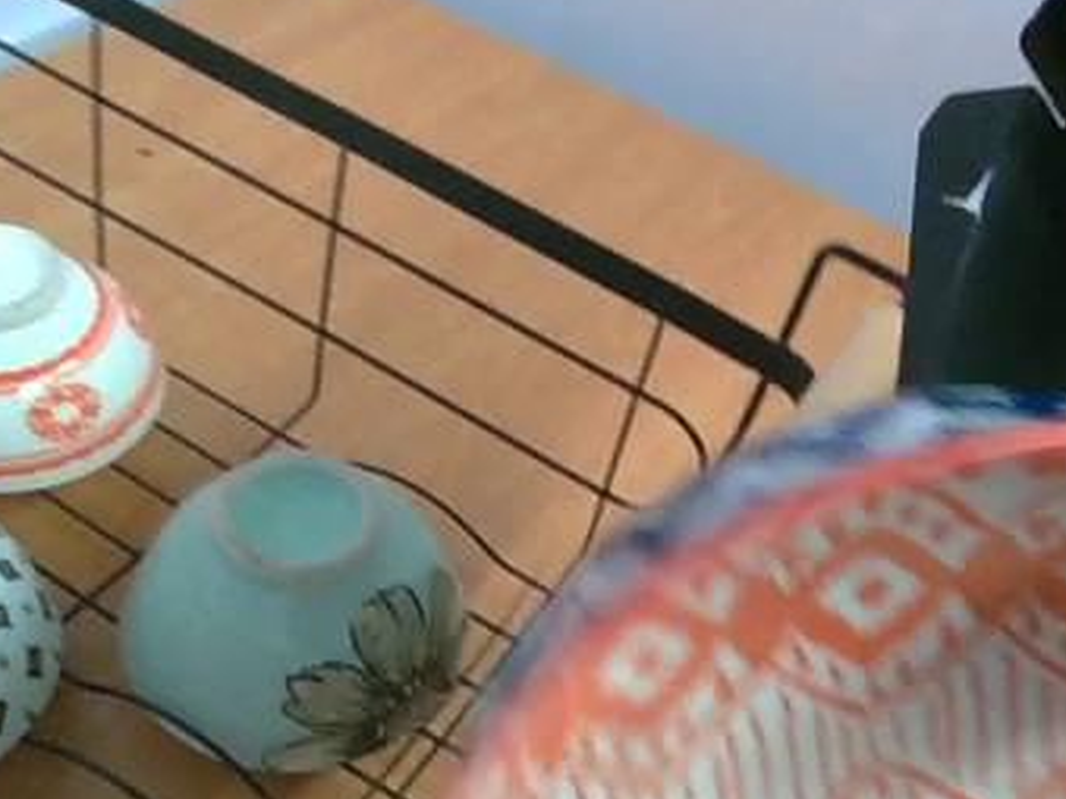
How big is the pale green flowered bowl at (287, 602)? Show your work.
Physical size ≈ 10.9 cm
Edges: (160, 533), (441, 701)
Size in pixels = √((441 − 160)² + (701 − 533)²) = 327 px
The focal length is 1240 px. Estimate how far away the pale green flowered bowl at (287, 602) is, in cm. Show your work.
Depth = focal length × physical size ÷ size in pixels = 1240 × 10.9 ÷ 327 = 41.3 cm
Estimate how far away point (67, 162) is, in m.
0.624
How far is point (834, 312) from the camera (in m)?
0.690
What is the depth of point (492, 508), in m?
0.531
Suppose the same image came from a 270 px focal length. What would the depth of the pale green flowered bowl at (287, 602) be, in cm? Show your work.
Depth = focal length × physical size ÷ size in pixels = 270 × 10.9 ÷ 327 = 9.0 cm
